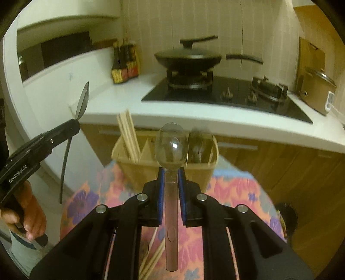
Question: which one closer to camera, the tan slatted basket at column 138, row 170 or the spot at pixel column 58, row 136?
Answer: It's the spot at pixel column 58, row 136.

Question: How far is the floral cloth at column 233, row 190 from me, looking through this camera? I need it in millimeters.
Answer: Estimated at 300 mm.

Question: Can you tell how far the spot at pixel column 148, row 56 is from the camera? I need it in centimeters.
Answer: The spot at pixel column 148, row 56 sits about 79.2 cm away.

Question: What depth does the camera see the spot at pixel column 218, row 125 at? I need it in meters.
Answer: It's 0.355 m away.

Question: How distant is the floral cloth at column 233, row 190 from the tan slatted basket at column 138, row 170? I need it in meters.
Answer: roughly 0.242 m

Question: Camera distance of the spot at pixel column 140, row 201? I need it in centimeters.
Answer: 7.4 cm.

